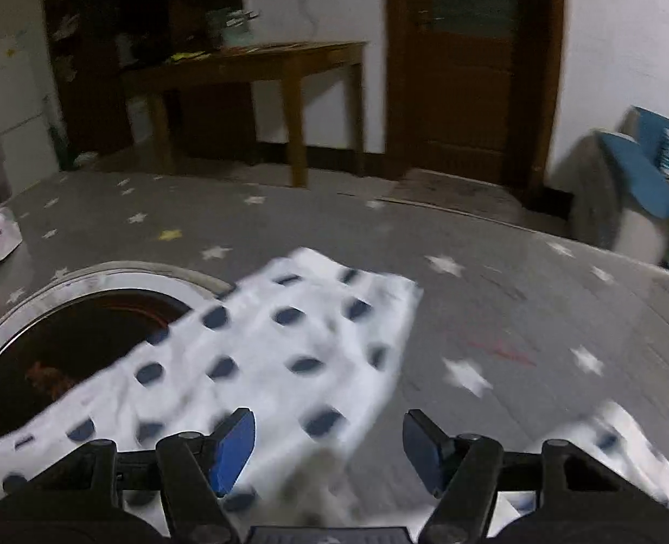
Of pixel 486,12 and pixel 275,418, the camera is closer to pixel 275,418.
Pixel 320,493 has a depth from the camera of 18 centimeters.
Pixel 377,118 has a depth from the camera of 200 centimeters.
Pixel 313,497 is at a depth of 18 centimeters.
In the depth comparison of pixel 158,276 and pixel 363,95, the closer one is pixel 158,276.
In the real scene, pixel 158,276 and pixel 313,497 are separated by 25 centimeters, point to point.
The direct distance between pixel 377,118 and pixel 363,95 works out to 14 centimeters.
